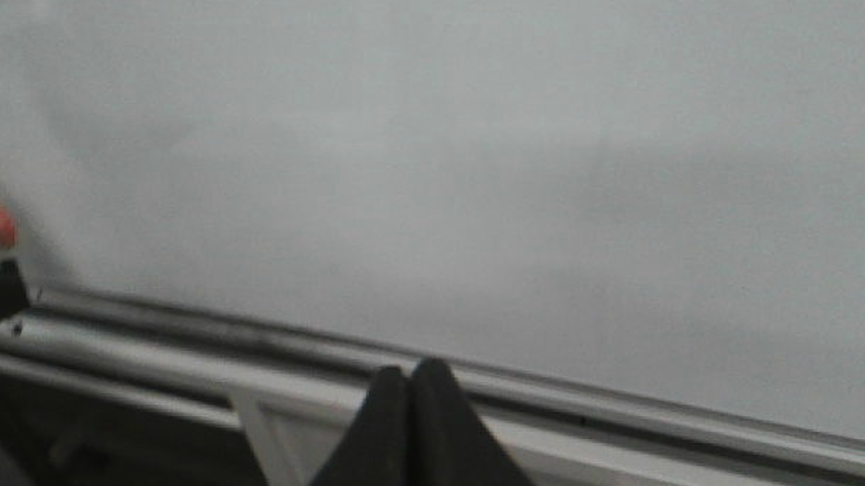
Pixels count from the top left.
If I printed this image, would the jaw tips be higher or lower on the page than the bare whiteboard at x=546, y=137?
lower

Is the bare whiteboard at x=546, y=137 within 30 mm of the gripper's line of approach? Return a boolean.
false

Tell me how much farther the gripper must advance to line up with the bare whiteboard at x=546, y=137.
approximately 13.6 cm

